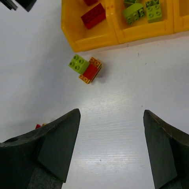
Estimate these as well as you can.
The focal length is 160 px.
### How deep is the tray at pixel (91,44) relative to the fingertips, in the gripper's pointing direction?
Around 0.240m forward.

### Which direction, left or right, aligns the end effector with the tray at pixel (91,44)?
For the tray at pixel (91,44), it's left.

